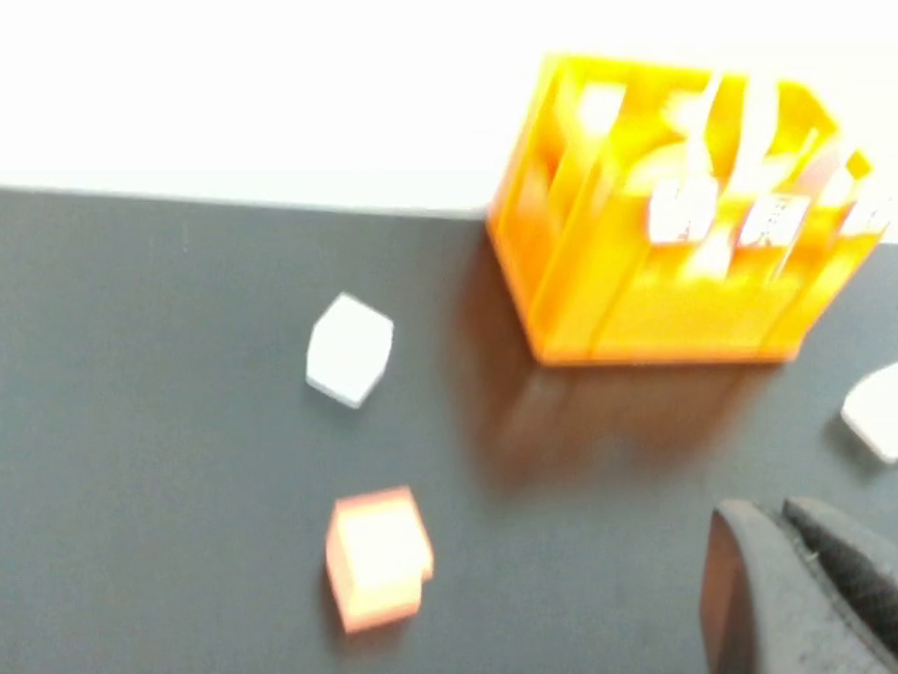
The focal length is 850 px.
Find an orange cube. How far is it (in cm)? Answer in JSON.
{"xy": [379, 553], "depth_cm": 38.6}
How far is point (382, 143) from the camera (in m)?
0.59
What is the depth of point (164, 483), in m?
0.43
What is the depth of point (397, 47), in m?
0.54
